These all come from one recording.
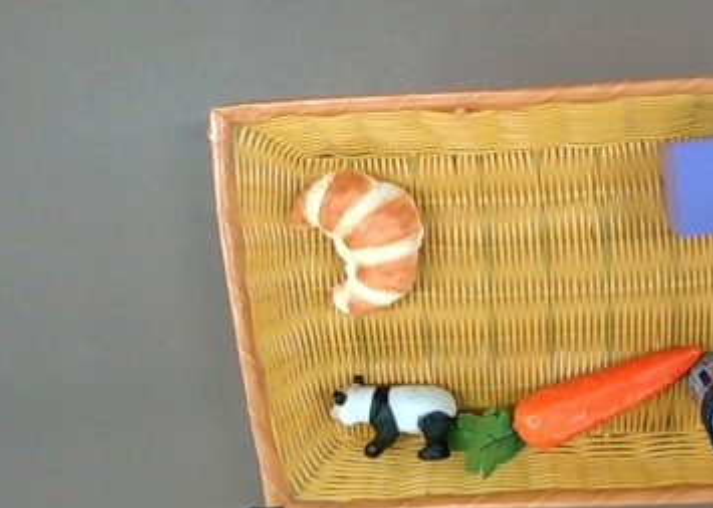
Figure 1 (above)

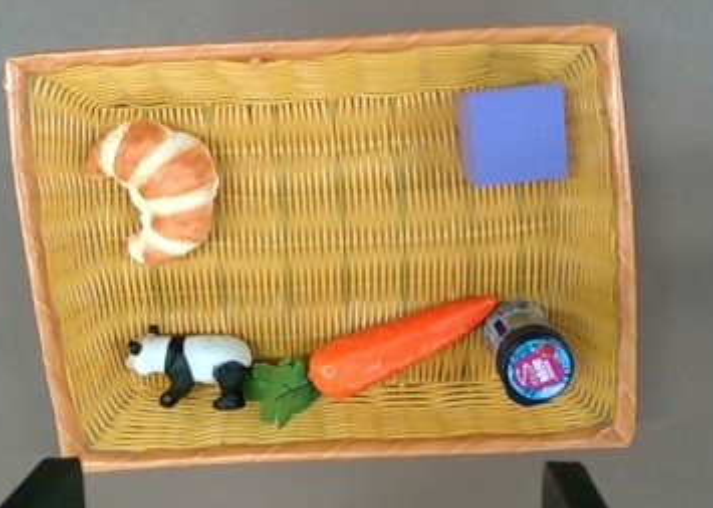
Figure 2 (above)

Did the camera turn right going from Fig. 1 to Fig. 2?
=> Yes
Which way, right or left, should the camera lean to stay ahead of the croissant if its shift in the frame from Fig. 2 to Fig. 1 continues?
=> Right
